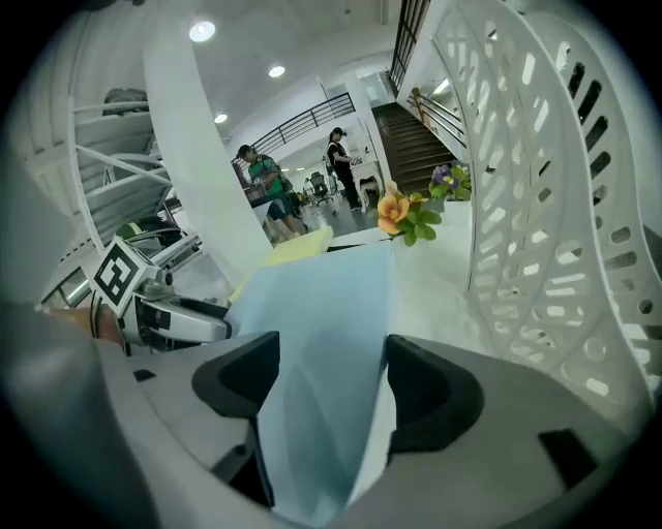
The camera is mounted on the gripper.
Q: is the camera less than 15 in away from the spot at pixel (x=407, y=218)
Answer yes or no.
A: Yes
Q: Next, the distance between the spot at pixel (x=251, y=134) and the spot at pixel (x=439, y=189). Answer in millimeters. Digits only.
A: 7755
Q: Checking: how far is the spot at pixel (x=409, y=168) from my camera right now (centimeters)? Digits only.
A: 239.1
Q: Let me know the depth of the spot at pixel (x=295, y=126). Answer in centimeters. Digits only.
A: 478.5
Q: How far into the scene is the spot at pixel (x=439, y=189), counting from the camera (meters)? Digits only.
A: 0.317
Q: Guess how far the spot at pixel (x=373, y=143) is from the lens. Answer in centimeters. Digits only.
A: 195.2
